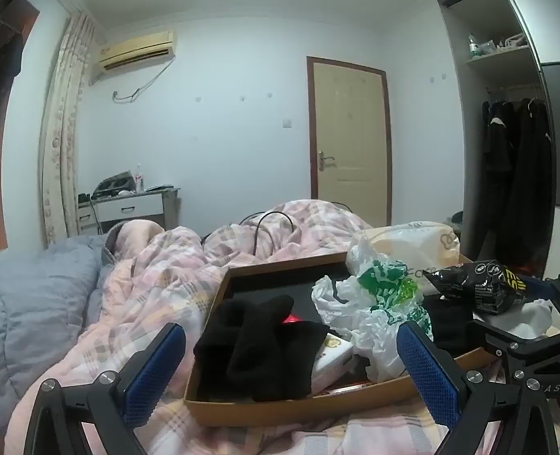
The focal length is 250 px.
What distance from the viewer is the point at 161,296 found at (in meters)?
0.22

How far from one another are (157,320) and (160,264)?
269mm

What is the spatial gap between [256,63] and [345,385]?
257.3cm

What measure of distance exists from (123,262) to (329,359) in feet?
2.38

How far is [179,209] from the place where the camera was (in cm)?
214.4

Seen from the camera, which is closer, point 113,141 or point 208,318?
point 208,318

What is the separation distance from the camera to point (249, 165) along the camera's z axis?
222.0cm

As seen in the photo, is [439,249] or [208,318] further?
[439,249]

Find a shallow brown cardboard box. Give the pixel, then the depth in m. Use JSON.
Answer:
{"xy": [248, 411], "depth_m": 0.131}

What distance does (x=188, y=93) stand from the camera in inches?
77.78

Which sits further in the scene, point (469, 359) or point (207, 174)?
point (207, 174)

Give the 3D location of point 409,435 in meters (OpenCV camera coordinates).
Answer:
(0.082, 0.131, 0.101)

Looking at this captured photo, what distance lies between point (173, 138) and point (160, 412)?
7.532 ft

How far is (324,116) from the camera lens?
7.429 feet

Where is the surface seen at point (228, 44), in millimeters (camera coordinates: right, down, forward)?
(-526, -1825, 1948)

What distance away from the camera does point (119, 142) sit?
189.5cm

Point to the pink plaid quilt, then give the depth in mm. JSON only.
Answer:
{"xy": [146, 283], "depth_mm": 368}

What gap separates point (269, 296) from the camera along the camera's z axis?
0.31 meters

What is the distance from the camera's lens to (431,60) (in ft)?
5.30

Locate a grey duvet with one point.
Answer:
[24,299]
